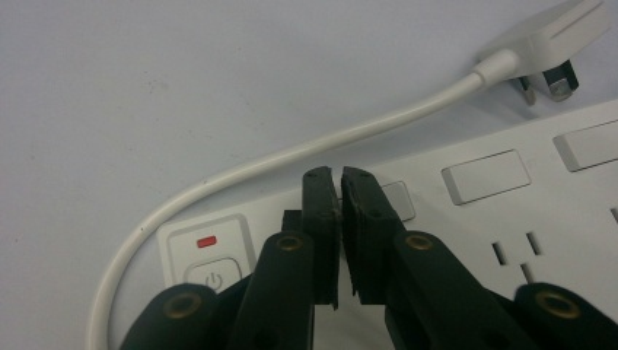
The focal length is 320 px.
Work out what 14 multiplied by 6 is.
84
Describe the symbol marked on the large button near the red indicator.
It is a power symbol, a broken circle with a short vertical line at the top.
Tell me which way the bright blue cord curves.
The cord is white rather than bright blue, and it curves from the plug at the upper right down to the lower left.
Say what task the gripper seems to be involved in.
It seems to be working with a power strip, perhaps to press one of its switches or handle its plug.
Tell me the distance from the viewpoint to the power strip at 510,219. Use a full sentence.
Looking through the camera, the power strip at 510,219 is about 110 mm away.
